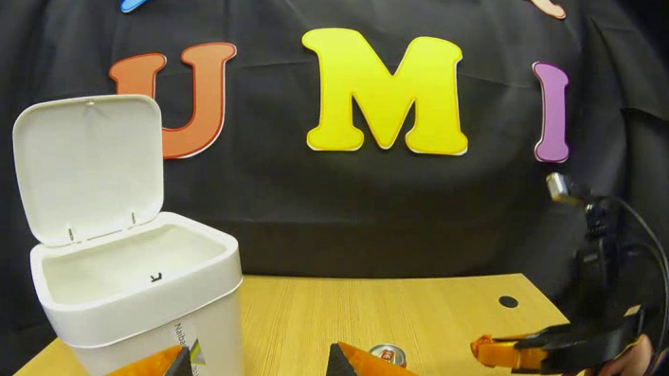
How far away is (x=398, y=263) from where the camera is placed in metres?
0.681

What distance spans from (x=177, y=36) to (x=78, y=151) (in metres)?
0.467

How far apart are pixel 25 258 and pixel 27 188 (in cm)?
58.3

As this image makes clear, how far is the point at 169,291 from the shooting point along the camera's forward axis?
0.684 feet

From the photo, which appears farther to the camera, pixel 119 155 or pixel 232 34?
pixel 232 34

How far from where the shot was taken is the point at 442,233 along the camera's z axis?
2.200 ft

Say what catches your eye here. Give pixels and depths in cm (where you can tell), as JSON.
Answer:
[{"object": "white bin", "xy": [140, 295], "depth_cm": 18.5}, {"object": "red pop can", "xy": [388, 351]}, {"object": "wooden table", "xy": [306, 323], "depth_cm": 53.7}]

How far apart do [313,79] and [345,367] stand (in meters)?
0.589

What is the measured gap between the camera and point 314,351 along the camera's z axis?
456mm

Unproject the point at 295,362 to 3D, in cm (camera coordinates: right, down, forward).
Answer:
(-5.2, 32.7, 42.5)

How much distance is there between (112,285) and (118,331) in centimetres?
19.8

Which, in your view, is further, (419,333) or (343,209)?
(343,209)

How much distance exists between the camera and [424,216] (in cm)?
65.6

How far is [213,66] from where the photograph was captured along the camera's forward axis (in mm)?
574

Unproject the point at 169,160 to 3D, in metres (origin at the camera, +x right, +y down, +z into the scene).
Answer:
(-0.353, -0.078, 0.586)

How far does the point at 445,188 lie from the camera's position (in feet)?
2.112

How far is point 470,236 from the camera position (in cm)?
68.1
